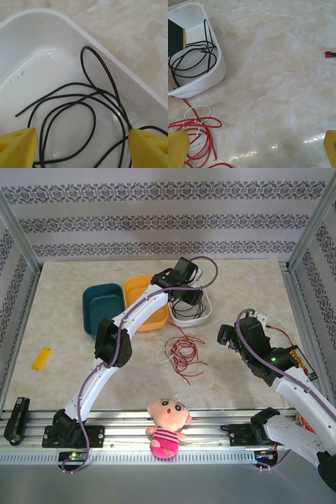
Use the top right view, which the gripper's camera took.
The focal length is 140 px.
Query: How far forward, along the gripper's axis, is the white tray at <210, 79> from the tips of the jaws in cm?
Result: For the fingertips to be even with the white tray at <210, 79>, the arm must advance 19.0 centimetres.
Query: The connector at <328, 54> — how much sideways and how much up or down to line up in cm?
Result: For a straight-on approach to the connector at <328, 54>, shift the end effector 15.6 centimetres to the right and 0.4 centimetres up.
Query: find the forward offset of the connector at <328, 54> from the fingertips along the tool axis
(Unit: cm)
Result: The along-axis distance from the fingertips to the connector at <328, 54> works out to 22.4 centimetres.
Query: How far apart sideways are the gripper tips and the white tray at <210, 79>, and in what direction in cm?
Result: Laterally, the white tray at <210, 79> lies away from the gripper tips by 9.2 centimetres to the left.
